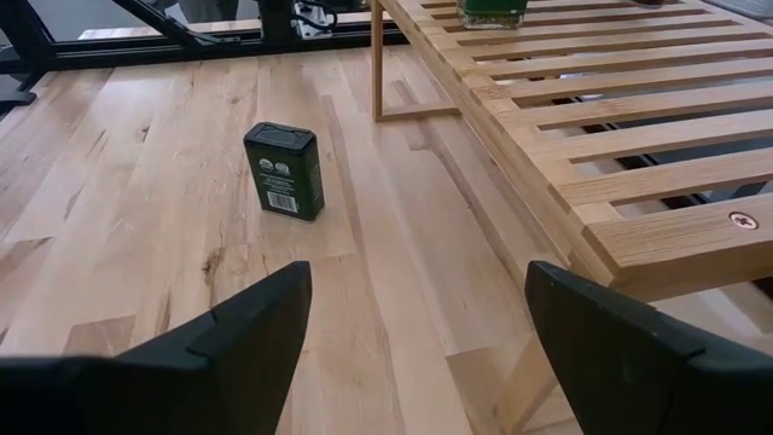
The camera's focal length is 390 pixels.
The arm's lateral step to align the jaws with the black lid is 93 millimeters left.
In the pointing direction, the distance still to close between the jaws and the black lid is 242 millimeters.
